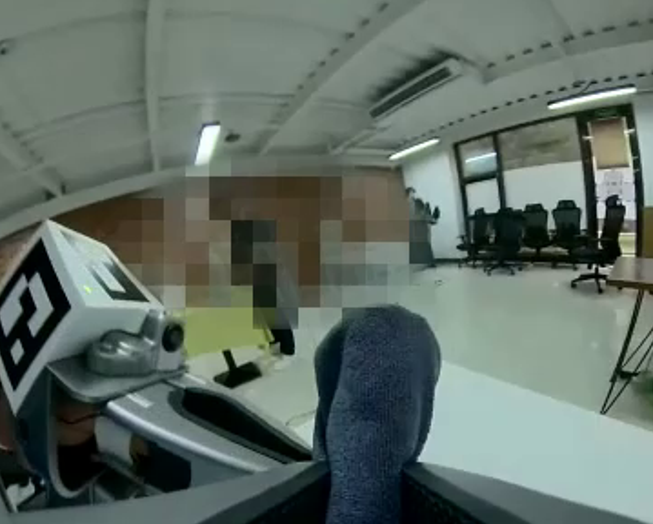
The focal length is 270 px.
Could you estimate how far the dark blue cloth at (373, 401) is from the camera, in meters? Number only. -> 0.084
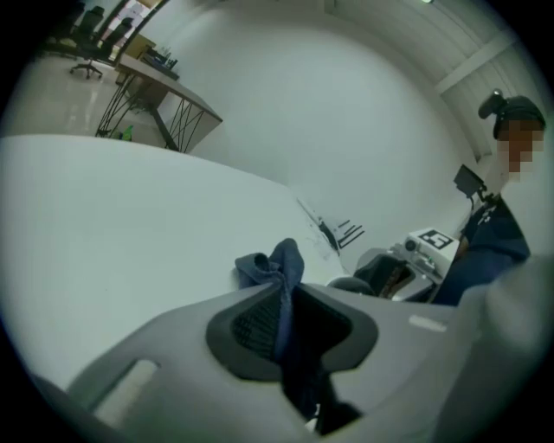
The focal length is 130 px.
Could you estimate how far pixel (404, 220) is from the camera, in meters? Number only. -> 0.865
